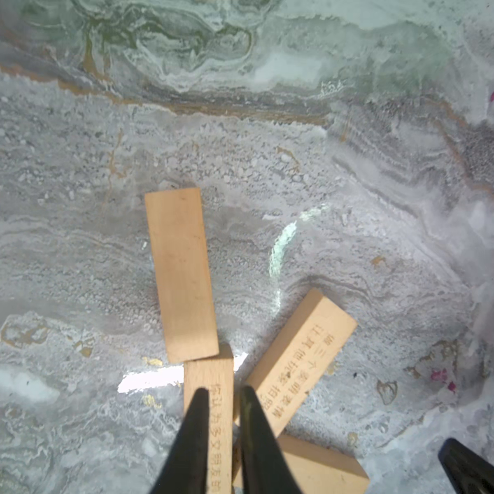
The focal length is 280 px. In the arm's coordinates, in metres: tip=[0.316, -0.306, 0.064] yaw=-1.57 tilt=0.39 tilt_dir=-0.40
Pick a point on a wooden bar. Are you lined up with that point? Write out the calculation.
Wooden bar: pixel (174, 213)
Going straight down, the gripper lands at: (212, 347)
Offset right in the picture ≈ -0.017 m
Offset up in the picture ≈ 0.060 m
Picture right, in the arm's axes = (cos(yaw), sin(yaw)) = (cos(-1.57), sin(-1.57)) = (0.001, -1.000)
Picture up, in the arm's axes = (-sin(yaw), cos(yaw)) = (1.000, 0.001)
Move = offset right × picture right + offset up × picture up = -0.017 × (0.001, -1.000) + 0.060 × (1.000, 0.001) = (0.060, 0.017) m
New position = tip + move = (0.316, -0.306) + (0.060, 0.017) = (0.376, -0.289) m
Length of the move = √(0.060² + 0.017²) = 0.062 m
Lined up (within 0.02 m)? 0.062 ≥ 0.02, so no
